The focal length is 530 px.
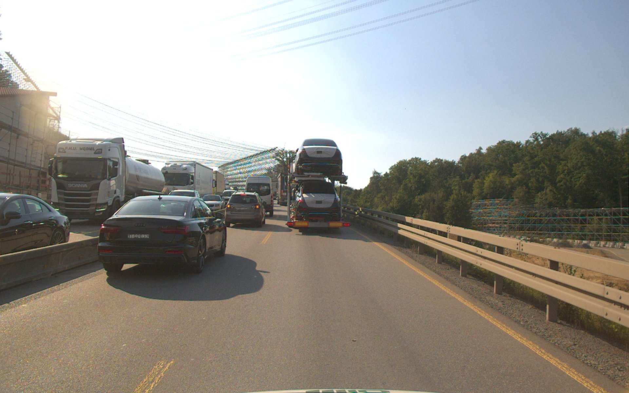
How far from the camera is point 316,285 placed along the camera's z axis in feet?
29.8

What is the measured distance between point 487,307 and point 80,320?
528 centimetres

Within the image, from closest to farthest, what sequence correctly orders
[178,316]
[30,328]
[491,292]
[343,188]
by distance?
[30,328] → [178,316] → [491,292] → [343,188]

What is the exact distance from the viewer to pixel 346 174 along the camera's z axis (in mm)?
21535

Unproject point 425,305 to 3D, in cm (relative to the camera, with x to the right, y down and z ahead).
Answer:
(151, 152, 755)

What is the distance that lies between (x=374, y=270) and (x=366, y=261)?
5.27 feet

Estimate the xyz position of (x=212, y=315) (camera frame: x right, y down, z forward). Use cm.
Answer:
(-137, 149, 680)

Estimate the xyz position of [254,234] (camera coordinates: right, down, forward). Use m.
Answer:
(-2.44, 1.49, 19.81)

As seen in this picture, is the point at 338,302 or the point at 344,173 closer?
the point at 338,302

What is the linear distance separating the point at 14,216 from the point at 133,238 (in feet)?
8.89

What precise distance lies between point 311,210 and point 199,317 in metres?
14.3

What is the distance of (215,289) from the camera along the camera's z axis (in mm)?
8647

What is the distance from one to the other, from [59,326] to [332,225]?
50.2ft

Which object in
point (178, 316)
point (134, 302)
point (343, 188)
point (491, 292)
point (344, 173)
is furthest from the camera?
point (343, 188)

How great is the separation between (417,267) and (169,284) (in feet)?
17.5

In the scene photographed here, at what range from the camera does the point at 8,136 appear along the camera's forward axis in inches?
1412

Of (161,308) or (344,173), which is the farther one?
(344,173)

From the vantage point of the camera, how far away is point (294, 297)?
8.03 metres

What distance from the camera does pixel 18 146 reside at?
37262mm

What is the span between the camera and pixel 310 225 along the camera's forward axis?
68.6ft

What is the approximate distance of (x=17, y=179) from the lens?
37.6 metres

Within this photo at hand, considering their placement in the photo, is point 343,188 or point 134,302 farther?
point 343,188

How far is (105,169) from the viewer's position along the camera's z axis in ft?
78.9
